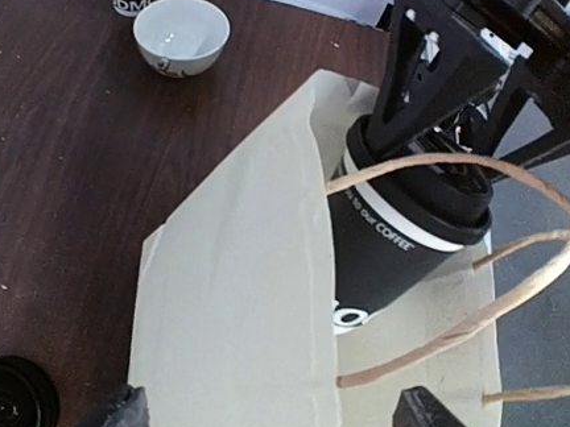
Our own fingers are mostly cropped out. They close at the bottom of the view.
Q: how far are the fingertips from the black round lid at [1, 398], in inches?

13.2 inches

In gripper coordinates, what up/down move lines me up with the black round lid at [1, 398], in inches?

down 8.1 inches

